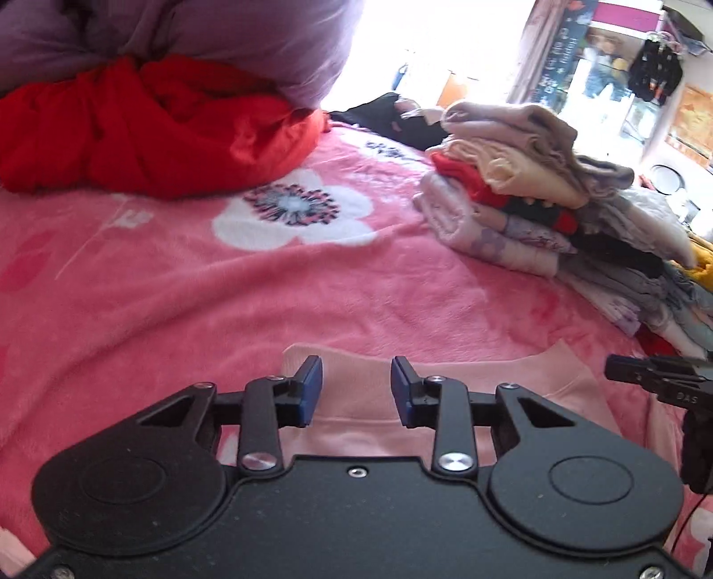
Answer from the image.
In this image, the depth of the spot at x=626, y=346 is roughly 400 mm.
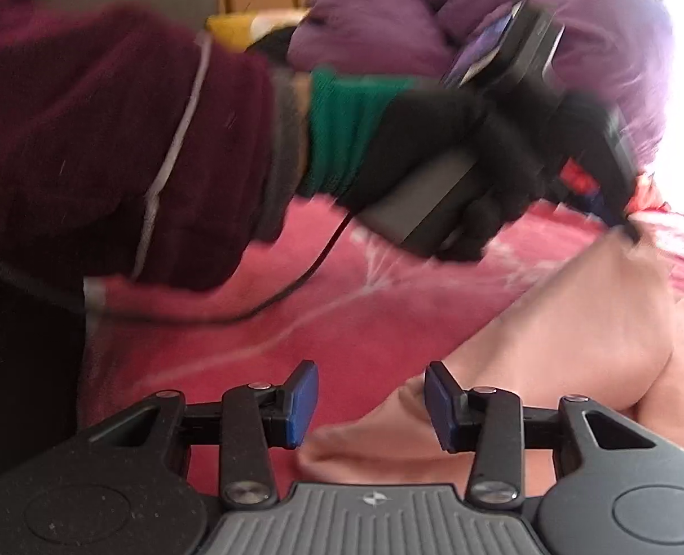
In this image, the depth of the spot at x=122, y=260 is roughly 162 mm.
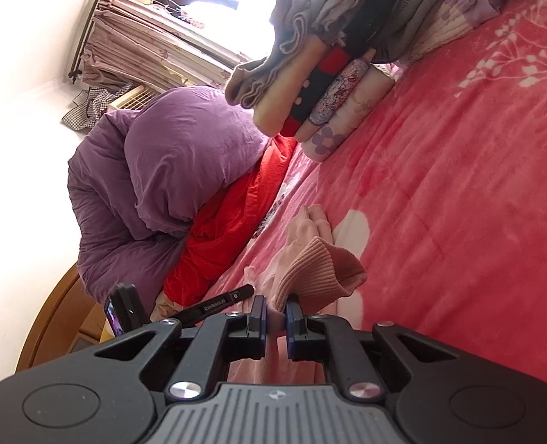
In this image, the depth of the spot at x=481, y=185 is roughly 167 mm.
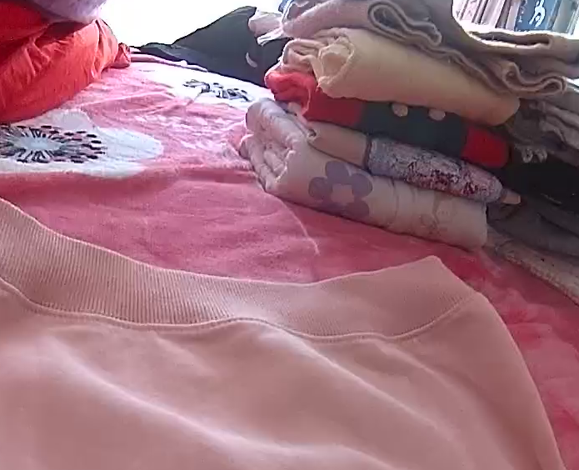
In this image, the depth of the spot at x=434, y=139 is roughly 506 mm.
